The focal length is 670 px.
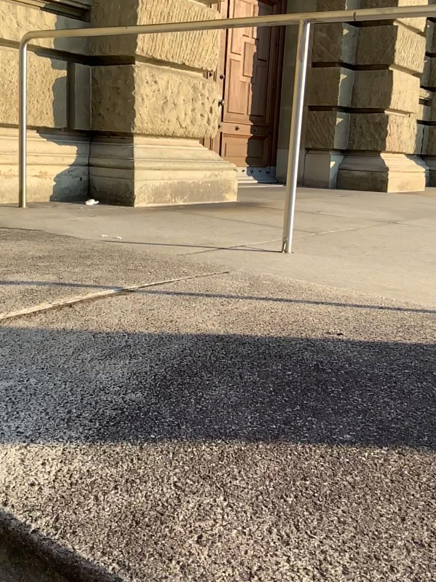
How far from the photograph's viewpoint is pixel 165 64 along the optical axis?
4.66 meters

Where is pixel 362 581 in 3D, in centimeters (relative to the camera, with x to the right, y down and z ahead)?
(14, 29, 67)

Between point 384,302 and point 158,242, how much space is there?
3.74ft

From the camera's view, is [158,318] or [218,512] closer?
[218,512]

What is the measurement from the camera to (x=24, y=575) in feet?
3.25

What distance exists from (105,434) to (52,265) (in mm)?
1186

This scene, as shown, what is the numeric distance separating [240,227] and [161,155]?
3.90 ft

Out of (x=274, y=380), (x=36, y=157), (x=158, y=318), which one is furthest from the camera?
(x=36, y=157)

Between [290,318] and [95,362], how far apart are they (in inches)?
22.1

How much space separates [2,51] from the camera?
4070mm

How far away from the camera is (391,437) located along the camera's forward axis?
0.98 metres

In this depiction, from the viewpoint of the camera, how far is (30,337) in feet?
4.46

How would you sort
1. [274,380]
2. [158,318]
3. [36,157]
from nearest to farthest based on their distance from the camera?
[274,380] → [158,318] → [36,157]

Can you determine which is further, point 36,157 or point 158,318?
point 36,157

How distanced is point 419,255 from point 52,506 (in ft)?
8.63

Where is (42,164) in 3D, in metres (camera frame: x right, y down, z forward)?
(-1.15, -0.83, 4.35)

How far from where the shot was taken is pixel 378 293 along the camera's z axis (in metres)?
2.08

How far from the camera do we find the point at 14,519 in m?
0.78

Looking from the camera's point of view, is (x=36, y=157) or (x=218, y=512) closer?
(x=218, y=512)

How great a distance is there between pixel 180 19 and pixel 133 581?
4646mm

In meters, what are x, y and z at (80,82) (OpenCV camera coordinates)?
(-0.97, -1.47, 4.65)

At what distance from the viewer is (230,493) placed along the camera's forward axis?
2.69 feet

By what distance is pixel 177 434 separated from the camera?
0.97 m
